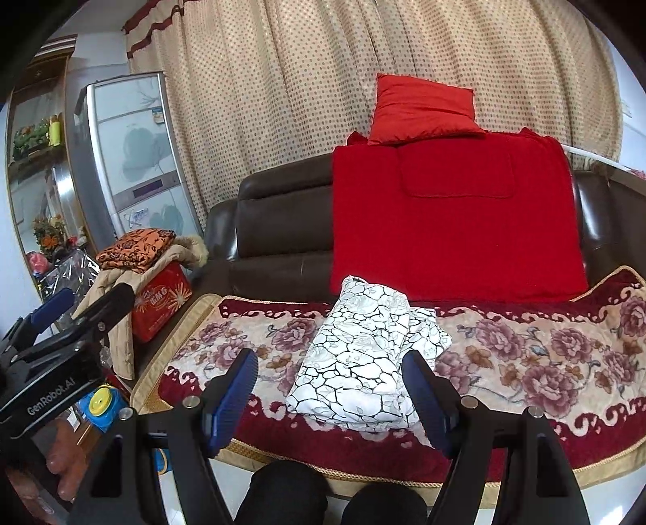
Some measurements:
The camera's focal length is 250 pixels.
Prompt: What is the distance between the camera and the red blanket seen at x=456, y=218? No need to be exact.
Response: 27 inches

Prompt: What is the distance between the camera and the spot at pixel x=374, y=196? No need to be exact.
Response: 31 inches

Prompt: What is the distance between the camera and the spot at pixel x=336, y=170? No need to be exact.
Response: 32 inches

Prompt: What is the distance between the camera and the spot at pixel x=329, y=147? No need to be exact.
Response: 39 inches

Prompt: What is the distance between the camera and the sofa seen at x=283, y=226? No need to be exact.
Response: 37 inches

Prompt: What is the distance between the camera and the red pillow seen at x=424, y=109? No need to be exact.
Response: 28 inches

